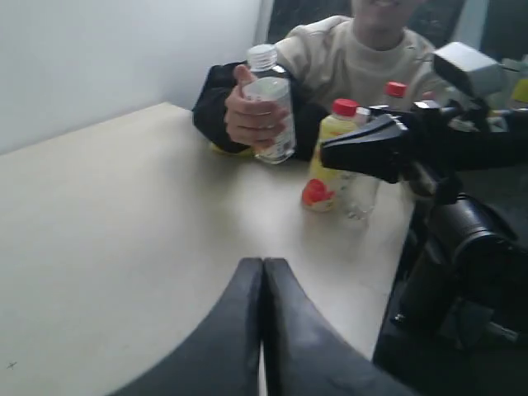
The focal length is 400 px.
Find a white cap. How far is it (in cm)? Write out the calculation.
Pixel: (262, 55)
Edges: (247, 57), (276, 57)
Span in the image = 276 - 247 = 29 px
True span ≈ 3.8 cm
Distance = focal length · true span / span in the image = 400 · 3.8 / 29 = 52.4 cm
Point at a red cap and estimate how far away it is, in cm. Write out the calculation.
Pixel: (345, 107)
Edges: (333, 104), (355, 110)
Span in the image = √((355 - 333)² + (110 - 104)²) = 23 px
True span ≈ 3.8 cm
Distance = focal length · true span / span in the image = 400 · 3.8 / 23 = 66.1 cm
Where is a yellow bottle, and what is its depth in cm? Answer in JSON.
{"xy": [323, 186], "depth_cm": 68.3}
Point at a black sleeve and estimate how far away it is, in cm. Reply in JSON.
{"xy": [209, 107], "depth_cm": 73.5}
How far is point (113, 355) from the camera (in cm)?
41.7
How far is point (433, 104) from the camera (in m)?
0.365
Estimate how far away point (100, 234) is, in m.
0.577
